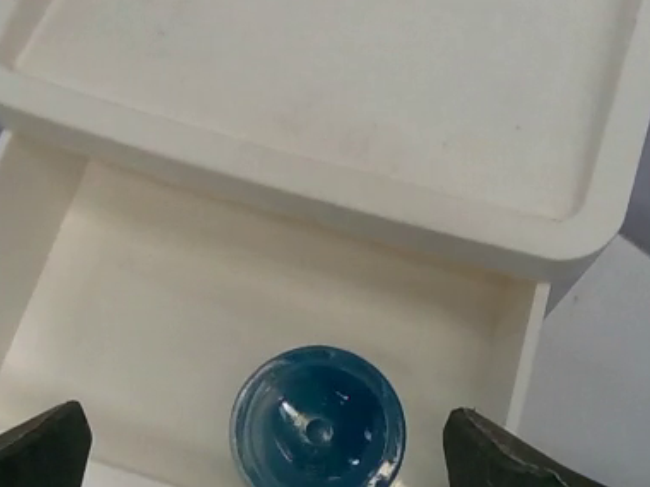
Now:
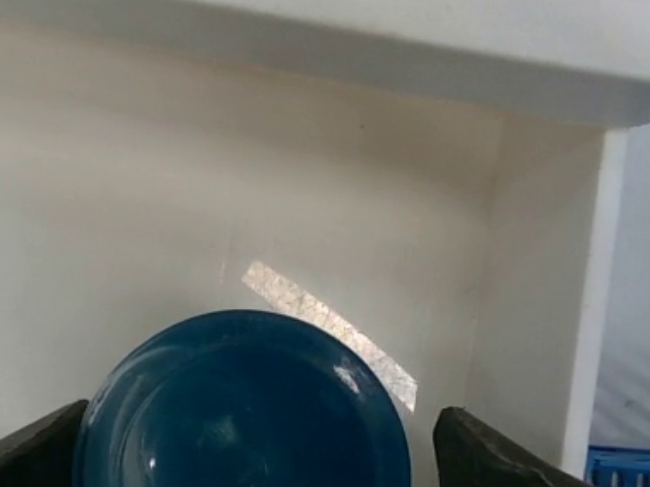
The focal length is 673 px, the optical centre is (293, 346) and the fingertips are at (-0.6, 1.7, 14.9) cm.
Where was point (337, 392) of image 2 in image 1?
[373, 396]
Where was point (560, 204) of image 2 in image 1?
[517, 324]
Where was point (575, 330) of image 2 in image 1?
[515, 389]
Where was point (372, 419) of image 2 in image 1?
[388, 412]
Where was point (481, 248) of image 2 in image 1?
[484, 356]
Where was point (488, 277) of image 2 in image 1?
[486, 373]
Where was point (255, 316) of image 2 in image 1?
[333, 351]
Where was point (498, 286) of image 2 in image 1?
[489, 377]
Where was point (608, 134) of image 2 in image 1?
[537, 285]
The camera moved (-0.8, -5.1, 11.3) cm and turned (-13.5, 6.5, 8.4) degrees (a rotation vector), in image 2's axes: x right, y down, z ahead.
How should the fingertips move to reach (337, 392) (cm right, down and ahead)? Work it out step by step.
In image 1: (373, 396)
Lens distortion: small
Corrected for the turn = (373, 396) rotated by (13.5, -6.5, -8.4) degrees = (291, 230)
Parallax in y = 230 - 392 = -162 px
Pixels from centre = 230 - 346 = -116 px
Depth = (focal length · move down - pixels from centre · move ahead) / parallax = (673 · (-5.1) - (-116) · 11.3) / (-162) = (-3432.3 - (-1310.8)) / (-162) = -2121.5 / (-162) = 13.1 cm
Right of the camera = (x - centre x) · depth / focal length = (337 - 293) · 13.1 / 673 = 0.9 cm
Down from the camera = (y - centre y) · depth / focal length = (392 - 346) · 13.1 / 673 = 0.9 cm
Offset = (right, down, depth) - fingertips = (0.9, 0.9, 13.1) - (-0.6, 1.7, 14.9) = (1.5, -0.8, -1.8) cm
Between the fingers? no
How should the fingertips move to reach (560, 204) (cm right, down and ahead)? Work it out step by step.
In image 1: (517, 324)
Lens distortion: small
Corrected for the turn = (517, 324) rotated by (13.5, -6.5, -8.4) degrees = (425, 137)
Parallax in x = 425 - 560 = -135 px
Pixels from centre = 425 - 293 = 132 px
Depth = (focal length · move right - pixels from centre · move ahead) / parallax = (673 · (-0.8) - 132 · 11.3) / (-135) = (-538.4 - 1491.6) / (-135) = -2030 / (-135) = 15.0 cm
Right of the camera = (x - centre x) · depth / focal length = (560 - 293) · 15.0 / 673 = 6.0 cm
Down from the camera = (y - centre y) · depth / focal length = (204 - 346) · 15.0 / 673 = -3.2 cm
Offset = (right, down, depth) - fingertips = (6.0, -3.2, 15.0) - (-0.6, 1.7, 14.9) = (6.6, -4.9, 0.1) cm
Between the fingers? no
